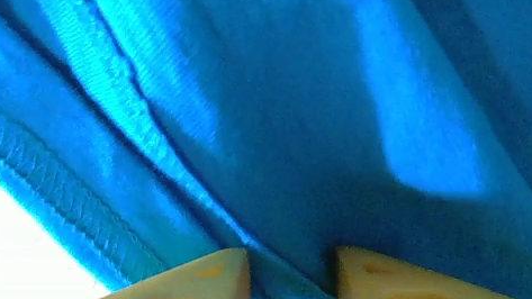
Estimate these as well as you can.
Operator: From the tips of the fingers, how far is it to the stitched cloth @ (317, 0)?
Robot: 56 millimeters from the fingertips.
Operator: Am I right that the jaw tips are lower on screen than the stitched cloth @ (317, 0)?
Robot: Yes.
